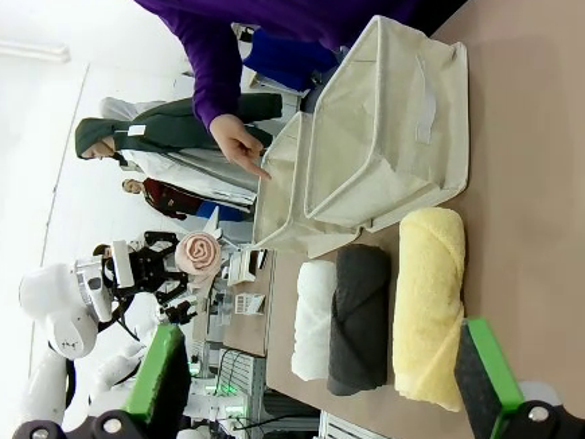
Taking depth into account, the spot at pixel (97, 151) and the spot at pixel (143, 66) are 14 ft apart.
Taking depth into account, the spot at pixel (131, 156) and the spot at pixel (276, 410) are 5 ft apart.
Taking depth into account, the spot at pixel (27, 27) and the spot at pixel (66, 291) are 19 ft apart.
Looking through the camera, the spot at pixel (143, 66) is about 20 ft away.
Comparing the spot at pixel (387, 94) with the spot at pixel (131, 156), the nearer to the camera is the spot at pixel (387, 94).
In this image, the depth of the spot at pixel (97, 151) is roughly 8 ft.
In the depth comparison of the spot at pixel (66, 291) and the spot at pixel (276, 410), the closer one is the spot at pixel (66, 291).
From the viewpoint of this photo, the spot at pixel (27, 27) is 17 ft away.
